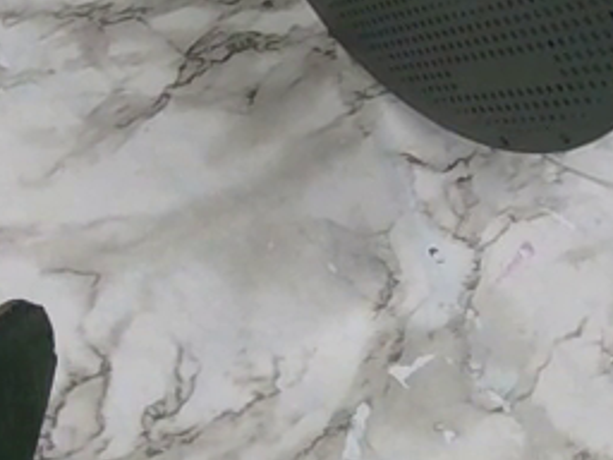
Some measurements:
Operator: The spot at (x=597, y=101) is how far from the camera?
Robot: ~27.9 centimeters
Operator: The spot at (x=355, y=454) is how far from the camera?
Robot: ~35.4 centimeters
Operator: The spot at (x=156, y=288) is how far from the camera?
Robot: ~34.7 centimeters
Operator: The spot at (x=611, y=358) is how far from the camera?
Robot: ~39.0 centimeters
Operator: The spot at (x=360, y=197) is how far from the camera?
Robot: ~37.5 centimeters
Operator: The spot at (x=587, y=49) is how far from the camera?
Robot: ~26.9 centimeters
